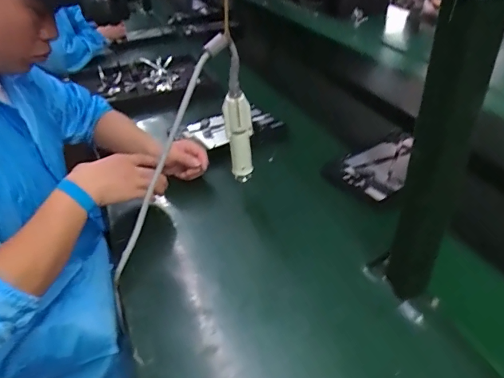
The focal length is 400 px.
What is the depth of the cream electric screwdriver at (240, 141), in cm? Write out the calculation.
Edges: (229, 91), (242, 181)
Real size across the view ≈ 15.3 cm
Size in the image = √((242 - 229)² + (181 - 91)²) = 91 px
Distance = focal length × real size / size in the image = 400 × 15.3 / 91 = 67.3 cm
